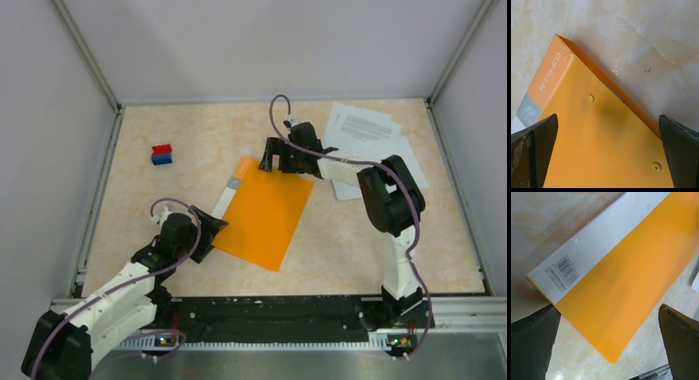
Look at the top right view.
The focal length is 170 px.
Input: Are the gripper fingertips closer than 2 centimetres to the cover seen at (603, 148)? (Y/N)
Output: N.
